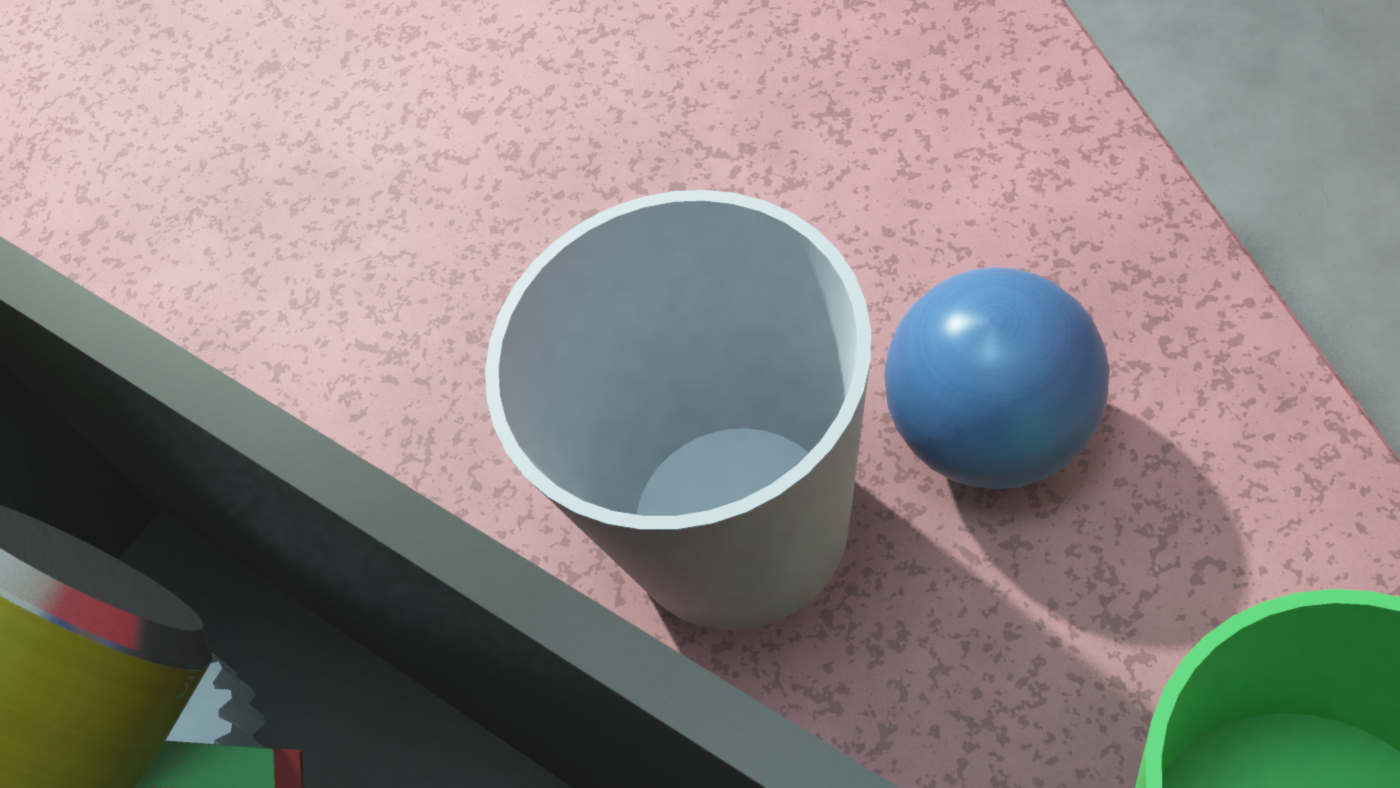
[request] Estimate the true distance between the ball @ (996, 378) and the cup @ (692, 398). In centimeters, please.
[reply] about 8.8 cm
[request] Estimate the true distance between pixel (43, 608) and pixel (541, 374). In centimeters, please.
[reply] about 16.3 cm
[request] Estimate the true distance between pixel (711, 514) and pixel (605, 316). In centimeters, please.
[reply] about 8.0 cm
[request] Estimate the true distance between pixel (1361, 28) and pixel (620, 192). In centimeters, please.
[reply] about 98.9 cm
